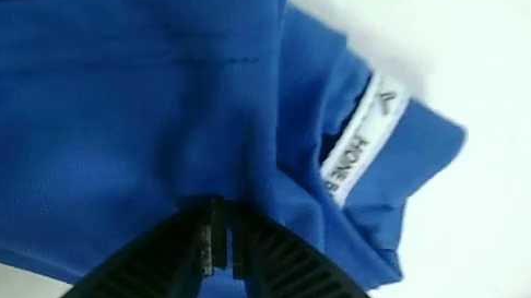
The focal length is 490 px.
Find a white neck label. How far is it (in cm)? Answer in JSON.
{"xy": [356, 139], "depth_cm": 12.6}
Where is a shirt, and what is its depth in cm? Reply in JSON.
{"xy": [90, 79], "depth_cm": 12.8}
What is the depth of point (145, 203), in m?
0.138
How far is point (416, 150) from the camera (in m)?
0.130
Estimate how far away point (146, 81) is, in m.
0.128
